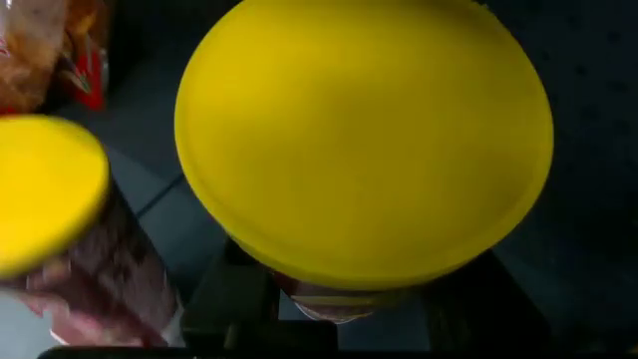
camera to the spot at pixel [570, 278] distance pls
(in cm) 35.4 cm.
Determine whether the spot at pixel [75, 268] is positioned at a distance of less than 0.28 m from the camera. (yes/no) Yes.
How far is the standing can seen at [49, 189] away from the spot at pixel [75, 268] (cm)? 3.1 cm.
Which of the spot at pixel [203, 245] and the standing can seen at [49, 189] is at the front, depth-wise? The standing can seen at [49, 189].
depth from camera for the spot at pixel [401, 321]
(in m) 0.319 m.
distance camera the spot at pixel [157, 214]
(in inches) 14.0 in.
